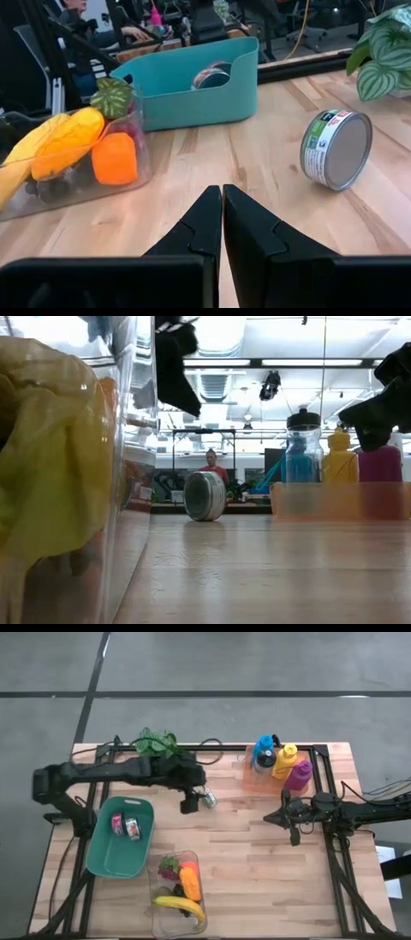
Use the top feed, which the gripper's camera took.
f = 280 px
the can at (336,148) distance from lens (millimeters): 283
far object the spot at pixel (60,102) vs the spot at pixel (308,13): spot at pixel (308,13)
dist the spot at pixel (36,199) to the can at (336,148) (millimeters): 371
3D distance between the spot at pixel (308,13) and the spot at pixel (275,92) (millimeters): 4584
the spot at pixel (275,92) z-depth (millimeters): 618
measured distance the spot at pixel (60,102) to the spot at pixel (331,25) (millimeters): 4796
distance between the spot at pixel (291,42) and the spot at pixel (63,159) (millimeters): 4683
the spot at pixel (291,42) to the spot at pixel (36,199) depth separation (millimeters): 4055
